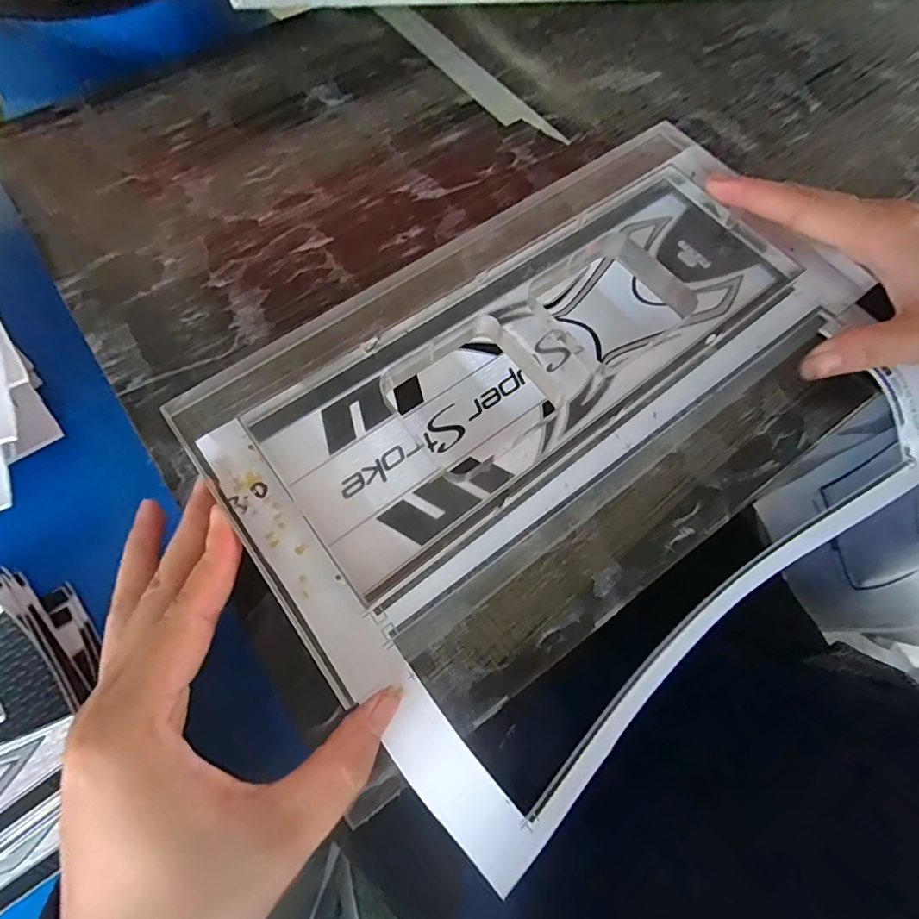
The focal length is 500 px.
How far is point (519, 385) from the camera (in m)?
0.235
